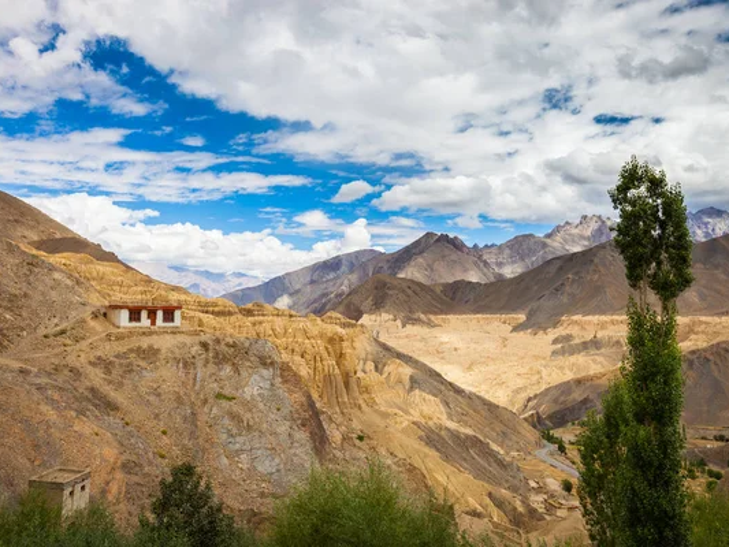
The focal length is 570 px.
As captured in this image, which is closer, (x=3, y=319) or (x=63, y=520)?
(x=63, y=520)

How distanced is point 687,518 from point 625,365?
5035mm

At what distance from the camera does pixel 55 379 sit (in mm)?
29881

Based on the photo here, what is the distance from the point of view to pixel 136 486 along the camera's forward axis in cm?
2689

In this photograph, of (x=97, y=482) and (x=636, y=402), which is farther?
(x=97, y=482)

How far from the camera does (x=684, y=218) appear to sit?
1937cm

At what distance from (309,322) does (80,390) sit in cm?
4527

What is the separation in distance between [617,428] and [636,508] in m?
6.07

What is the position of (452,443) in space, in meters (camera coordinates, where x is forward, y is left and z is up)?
(64.80, -9.94, -19.40)

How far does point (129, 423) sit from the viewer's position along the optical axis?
30.7 meters

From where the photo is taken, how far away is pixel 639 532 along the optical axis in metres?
17.9

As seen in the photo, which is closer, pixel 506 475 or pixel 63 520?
pixel 63 520

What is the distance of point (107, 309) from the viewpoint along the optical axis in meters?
42.1

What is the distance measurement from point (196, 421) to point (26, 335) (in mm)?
11952

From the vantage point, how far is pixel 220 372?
38.0m

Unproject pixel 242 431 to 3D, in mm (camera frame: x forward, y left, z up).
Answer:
(35477, 7626, -9892)

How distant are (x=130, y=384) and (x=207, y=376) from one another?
5.14 meters

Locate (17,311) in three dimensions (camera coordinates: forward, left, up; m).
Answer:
(36.53, 22.49, -2.44)

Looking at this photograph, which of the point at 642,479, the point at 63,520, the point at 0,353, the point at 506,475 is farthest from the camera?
the point at 506,475

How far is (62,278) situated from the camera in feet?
146

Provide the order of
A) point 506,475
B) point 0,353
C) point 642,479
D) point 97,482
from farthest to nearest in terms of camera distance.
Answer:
point 506,475 → point 0,353 → point 97,482 → point 642,479

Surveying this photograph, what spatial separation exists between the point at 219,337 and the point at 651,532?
1186 inches

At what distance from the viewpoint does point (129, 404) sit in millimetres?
32008
